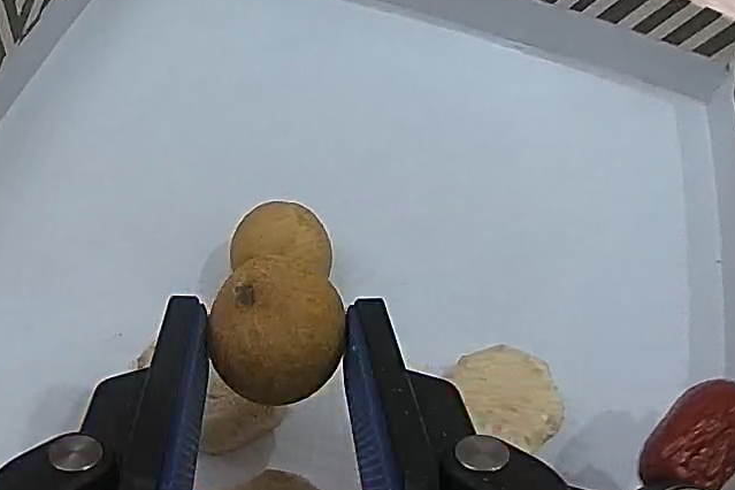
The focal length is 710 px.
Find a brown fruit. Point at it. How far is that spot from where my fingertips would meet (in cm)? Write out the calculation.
Where the fingertips would meet: pixel (269, 340), depth ≈ 13.1 cm
Brown fruit: pixel (277, 314), depth ≈ 11.2 cm
Ahead = object depth - fingertip depth = 11.2 - 13.1 = -1.9 cm
Right of the fingertips ≈ 0.1 cm
Down from the fingertips ≈ -0.9 cm
Total distance = √(ahead² + right² + down²) = √((-1.9)² + 0.1² + (-0.9)²) = 2.1 cm
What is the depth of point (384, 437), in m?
0.09
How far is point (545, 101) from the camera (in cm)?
21.6
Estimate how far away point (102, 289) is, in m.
0.17
